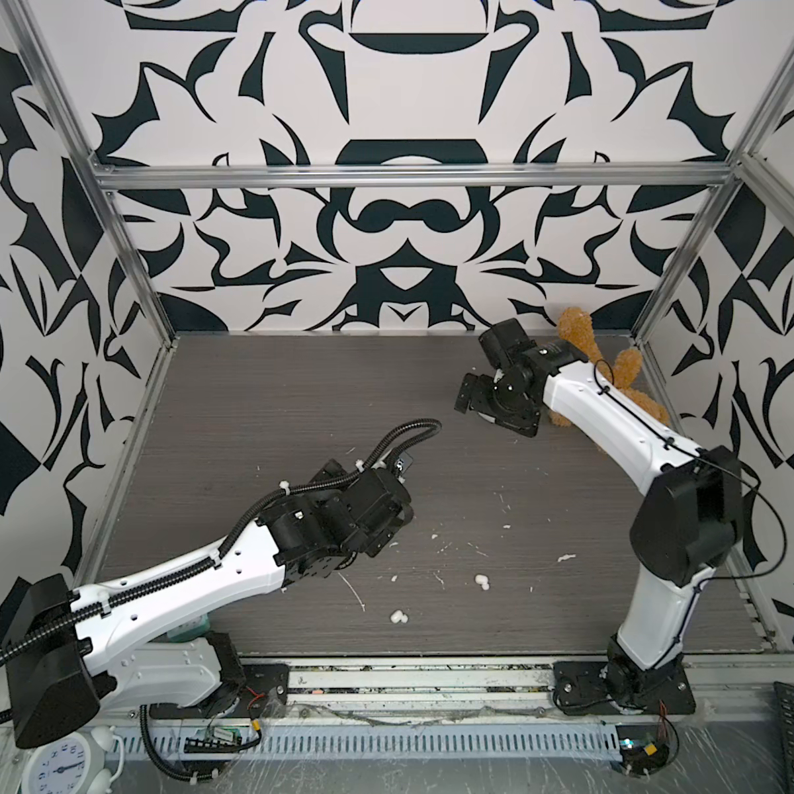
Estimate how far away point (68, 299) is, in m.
0.907
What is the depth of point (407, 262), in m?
1.133
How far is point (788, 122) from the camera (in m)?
0.847
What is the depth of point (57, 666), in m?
0.387
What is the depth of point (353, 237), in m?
1.076
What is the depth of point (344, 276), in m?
1.165
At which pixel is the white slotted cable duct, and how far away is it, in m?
(273, 740), 0.719 m
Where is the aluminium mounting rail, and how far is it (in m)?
(362, 687), 0.767 m
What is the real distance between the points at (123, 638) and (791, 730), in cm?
89.3
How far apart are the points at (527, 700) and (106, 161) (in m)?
1.174
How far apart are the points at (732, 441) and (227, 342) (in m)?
1.130
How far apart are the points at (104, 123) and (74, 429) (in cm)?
55.4
